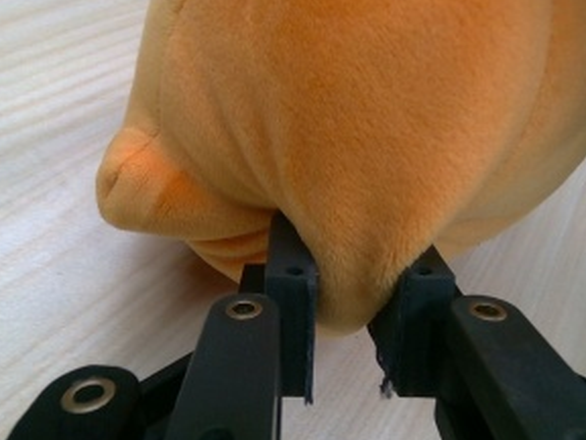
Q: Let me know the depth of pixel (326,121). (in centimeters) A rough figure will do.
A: Roughly 7 centimeters from the viewpoint.
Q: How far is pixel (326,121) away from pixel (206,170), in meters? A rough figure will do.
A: Around 0.03 meters, point to point.
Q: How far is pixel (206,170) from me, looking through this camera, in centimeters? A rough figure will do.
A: Maybe 9 centimeters.
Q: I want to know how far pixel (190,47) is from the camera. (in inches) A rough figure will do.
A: Close to 3 inches.
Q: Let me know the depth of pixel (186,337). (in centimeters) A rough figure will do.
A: 14 centimeters, roughly.
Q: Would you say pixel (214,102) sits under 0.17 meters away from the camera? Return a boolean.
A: true
